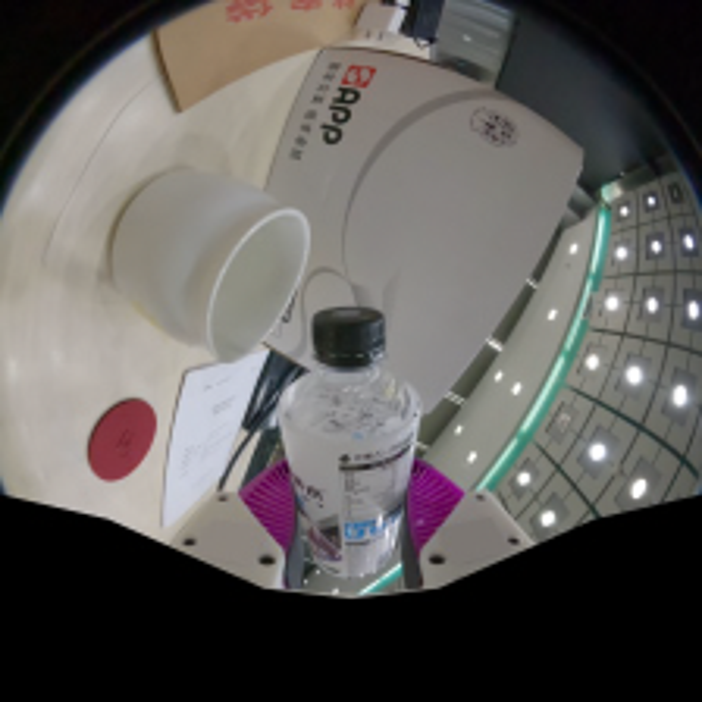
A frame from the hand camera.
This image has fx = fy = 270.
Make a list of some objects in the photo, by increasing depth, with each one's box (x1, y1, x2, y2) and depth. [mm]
1. white cup: [113, 169, 310, 364], 83 mm
2. white cardboard box: [266, 47, 583, 414], 156 mm
3. white paper sheet: [163, 351, 270, 526], 310 mm
4. black cable: [241, 351, 295, 432], 461 mm
5. black cable: [216, 367, 307, 492], 498 mm

